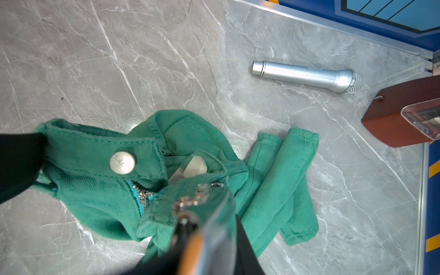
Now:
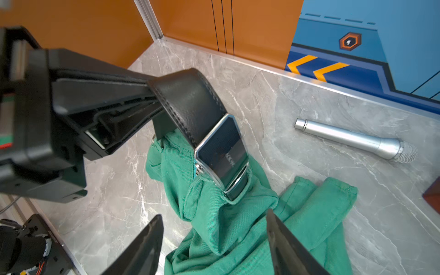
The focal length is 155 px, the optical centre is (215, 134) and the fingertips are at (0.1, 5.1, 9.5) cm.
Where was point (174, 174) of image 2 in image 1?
[102, 213]
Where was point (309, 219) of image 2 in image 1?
[280, 182]
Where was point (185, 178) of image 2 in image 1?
[123, 213]
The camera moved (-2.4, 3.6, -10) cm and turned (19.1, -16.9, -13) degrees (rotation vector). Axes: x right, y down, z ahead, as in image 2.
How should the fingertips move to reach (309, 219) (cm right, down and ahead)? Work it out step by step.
Match in image 1: (280, 182)
Lens distortion: small
Corrected for the turn = (280, 182) rotated by (-19.1, 16.9, 13) degrees = (341, 295)
Parallax in y = 295 - 219 = 76 px
Pixels from centre = 295 - 134 = 161 px
Depth = (focal length * move down - pixels from centre * move ahead) / parallax = (155 * 3.6 - 161 * (-10)) / 76 = (558 - (-1610)) / 76 = 2168 / 76 = 28.5 cm
Right of the camera ≈ 17.3 cm
Down from the camera ≈ 14.7 cm
Offset = (right, down, depth) - fingertips = (17.3, 14.7, 28.5) - (0.1, 5.1, 9.5) = (17.2, 9.6, 19.0) cm
Between the fingers? no
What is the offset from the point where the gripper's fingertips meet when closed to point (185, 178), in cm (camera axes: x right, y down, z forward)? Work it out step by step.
Match in image 1: (123, 213)
Lens distortion: small
Corrected for the turn = (123, 213) rotated by (-19.1, 16.9, 13) degrees = (142, 252)
Parallax in y = 252 - 178 = 74 px
Pixels from centre = 252 - 134 = 118 px
Depth = (focal length * move down - pixels from centre * move ahead) / parallax = (155 * 3.6 - 118 * (-10)) / 74 = (558 - (-1180)) / 74 = 1738 / 74 = 23.5 cm
Right of the camera ≈ -4.6 cm
Down from the camera ≈ 6.3 cm
Offset = (right, down, depth) - fingertips = (-4.6, 6.3, 23.5) - (0.1, 5.1, 9.5) = (-4.7, 1.2, 14.0) cm
Between the fingers? no
